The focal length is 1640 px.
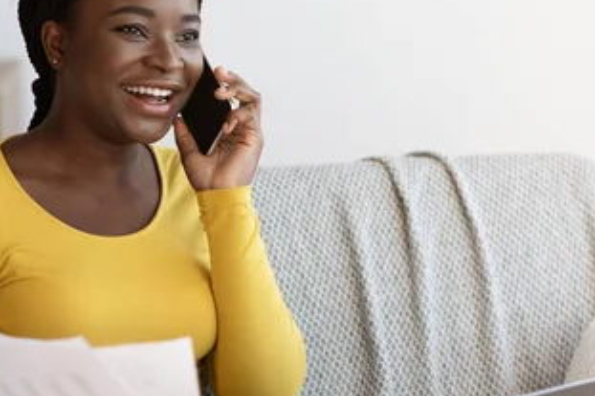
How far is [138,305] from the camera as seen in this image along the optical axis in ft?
5.89

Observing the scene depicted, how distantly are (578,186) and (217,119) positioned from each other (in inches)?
22.3

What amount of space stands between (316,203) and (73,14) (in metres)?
0.45

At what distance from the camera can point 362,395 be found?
6.72 ft

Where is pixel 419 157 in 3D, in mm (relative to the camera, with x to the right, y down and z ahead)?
(166, -54, 2237)

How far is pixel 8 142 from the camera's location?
1870 mm

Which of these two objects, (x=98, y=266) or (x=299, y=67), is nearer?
(x=98, y=266)

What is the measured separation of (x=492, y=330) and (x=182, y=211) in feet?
1.46

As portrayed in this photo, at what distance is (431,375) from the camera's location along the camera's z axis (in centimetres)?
207

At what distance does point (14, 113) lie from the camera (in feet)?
12.0

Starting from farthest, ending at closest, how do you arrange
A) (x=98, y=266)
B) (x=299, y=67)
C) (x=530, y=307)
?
(x=299, y=67) → (x=530, y=307) → (x=98, y=266)

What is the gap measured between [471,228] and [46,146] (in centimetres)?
60

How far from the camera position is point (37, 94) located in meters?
1.97

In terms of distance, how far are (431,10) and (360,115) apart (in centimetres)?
29

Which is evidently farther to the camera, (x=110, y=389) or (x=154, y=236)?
(x=154, y=236)

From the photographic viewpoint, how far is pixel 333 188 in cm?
215

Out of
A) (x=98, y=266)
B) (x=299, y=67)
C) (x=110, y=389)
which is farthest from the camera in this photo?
(x=299, y=67)

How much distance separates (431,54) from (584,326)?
1796mm

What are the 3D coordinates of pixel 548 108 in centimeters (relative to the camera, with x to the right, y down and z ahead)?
(59, -21, 387)

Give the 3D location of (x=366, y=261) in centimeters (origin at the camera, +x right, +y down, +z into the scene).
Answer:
(9, 8, 210)

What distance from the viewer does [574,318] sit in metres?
2.13

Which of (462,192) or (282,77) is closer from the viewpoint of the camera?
(462,192)

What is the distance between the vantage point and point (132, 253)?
182cm
